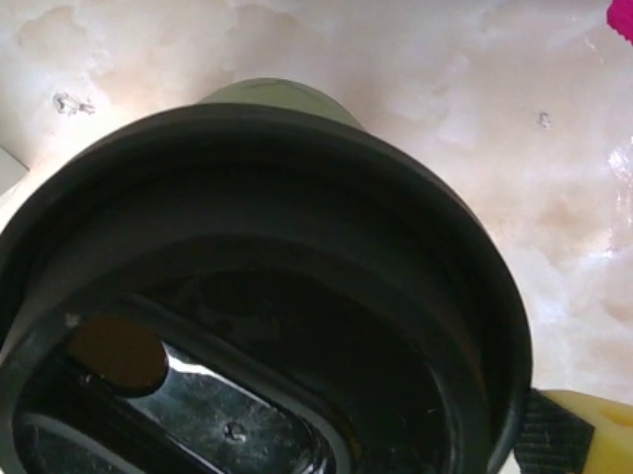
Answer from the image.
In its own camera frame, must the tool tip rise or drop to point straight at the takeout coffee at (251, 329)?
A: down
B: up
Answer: B
